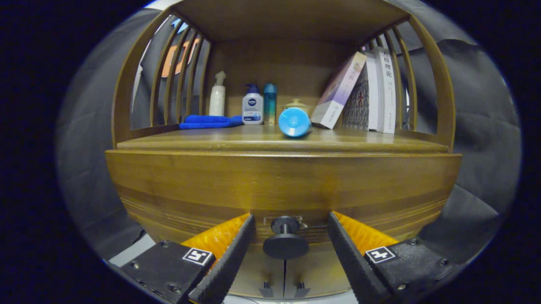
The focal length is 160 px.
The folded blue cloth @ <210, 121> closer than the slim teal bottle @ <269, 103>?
Yep
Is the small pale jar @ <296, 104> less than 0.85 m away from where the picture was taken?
Yep
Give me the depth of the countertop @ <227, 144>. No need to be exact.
The countertop @ <227, 144> sits about 14 cm away.
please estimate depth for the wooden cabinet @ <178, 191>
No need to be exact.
15 cm or so.
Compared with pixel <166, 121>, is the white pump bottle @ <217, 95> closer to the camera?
Nope
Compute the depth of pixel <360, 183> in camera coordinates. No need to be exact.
About 13 cm from the camera.
